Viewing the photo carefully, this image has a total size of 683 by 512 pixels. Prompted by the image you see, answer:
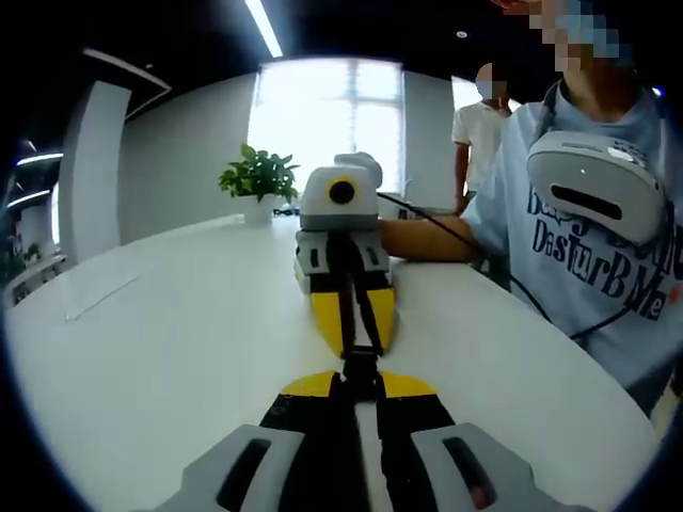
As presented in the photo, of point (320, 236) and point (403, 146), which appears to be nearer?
point (320, 236)

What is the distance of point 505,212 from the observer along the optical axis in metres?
0.270

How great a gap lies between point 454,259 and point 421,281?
0.120m

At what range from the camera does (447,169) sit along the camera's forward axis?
2281 mm

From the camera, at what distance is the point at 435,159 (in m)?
2.247

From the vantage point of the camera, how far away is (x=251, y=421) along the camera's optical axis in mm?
88

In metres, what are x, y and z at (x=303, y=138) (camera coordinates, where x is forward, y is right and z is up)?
(2.171, -0.532, 1.461)

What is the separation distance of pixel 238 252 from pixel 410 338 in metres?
0.384

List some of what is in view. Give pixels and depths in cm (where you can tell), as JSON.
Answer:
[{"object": "white table", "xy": [160, 352]}, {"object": "buckle", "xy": [361, 368], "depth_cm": 11.4}]

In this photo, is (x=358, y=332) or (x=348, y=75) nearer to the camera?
(x=358, y=332)

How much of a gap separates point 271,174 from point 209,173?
2001mm

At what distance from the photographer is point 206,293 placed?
0.751ft

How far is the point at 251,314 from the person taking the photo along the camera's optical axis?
194 mm

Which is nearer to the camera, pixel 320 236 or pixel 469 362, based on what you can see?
pixel 469 362

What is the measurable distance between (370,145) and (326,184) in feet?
8.006

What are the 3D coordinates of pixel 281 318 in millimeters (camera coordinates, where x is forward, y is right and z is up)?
(191, -62, -43)

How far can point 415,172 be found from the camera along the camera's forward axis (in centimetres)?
229.1

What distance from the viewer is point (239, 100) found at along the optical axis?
75.01 inches
